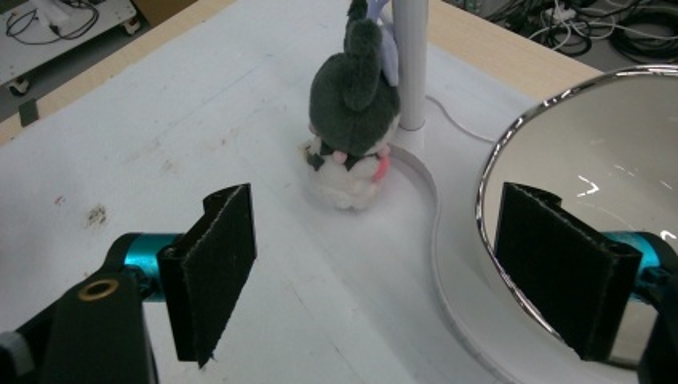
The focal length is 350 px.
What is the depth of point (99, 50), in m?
1.560
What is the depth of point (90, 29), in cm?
152.2
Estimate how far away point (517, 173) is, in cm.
18.3
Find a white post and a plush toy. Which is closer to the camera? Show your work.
White post: at (414, 79), depth ≈ 23.3 cm
Plush toy: at (354, 109), depth ≈ 18.2 cm
Compare the depths: 18.2 < 23.3
Answer: plush toy
